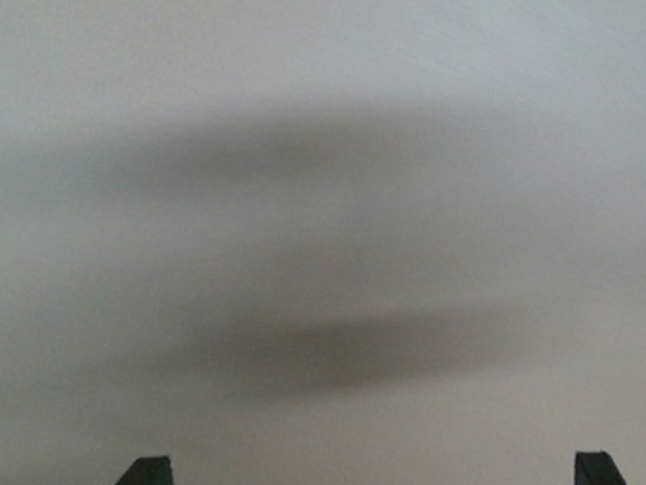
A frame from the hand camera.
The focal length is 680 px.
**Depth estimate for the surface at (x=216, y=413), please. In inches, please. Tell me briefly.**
12.6 inches, roughly.

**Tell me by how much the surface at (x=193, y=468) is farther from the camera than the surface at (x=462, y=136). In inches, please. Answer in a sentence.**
Depth difference is 1.8 inches.

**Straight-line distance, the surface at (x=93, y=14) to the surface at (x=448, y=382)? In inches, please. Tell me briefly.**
Just about 8.5 inches.

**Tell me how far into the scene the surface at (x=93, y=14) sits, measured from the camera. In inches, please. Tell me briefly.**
Depth: 11.3 inches.

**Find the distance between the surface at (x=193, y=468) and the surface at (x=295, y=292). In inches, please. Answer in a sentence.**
It's about 3.8 inches.

